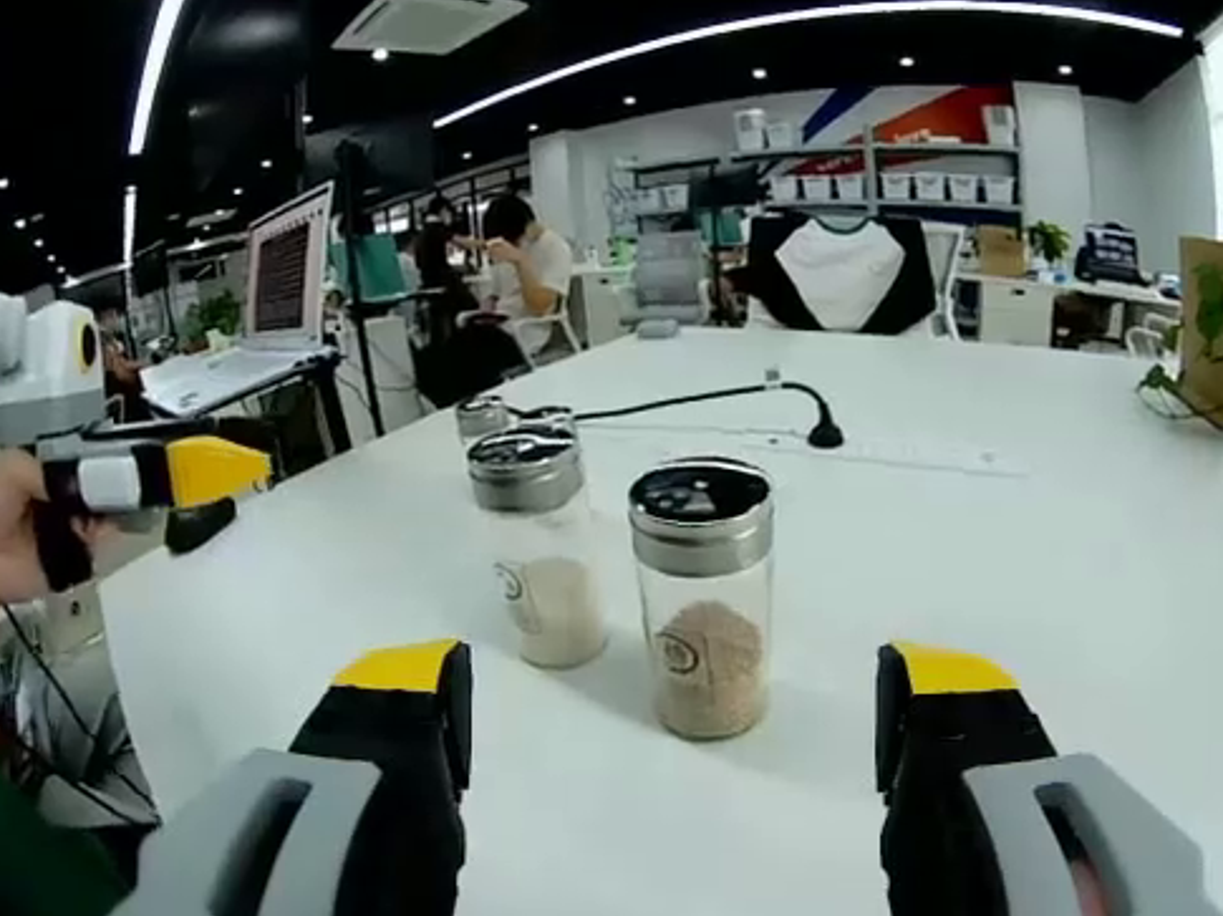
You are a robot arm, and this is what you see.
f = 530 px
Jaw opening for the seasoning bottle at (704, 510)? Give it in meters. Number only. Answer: 0.048
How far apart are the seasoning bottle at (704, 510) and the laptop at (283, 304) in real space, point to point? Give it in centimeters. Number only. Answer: 80.8
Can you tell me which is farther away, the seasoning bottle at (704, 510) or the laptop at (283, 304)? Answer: laptop
